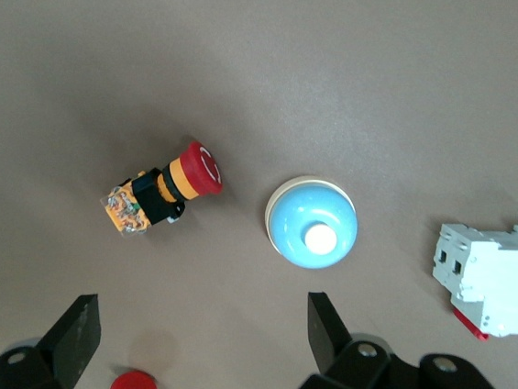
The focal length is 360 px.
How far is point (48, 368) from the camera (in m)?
0.10
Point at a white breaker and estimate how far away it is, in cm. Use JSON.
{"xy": [481, 283], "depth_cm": 23.3}
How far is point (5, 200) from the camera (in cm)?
26.8
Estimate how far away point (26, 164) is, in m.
0.26
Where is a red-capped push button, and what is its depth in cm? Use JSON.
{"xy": [165, 191], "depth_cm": 23.6}
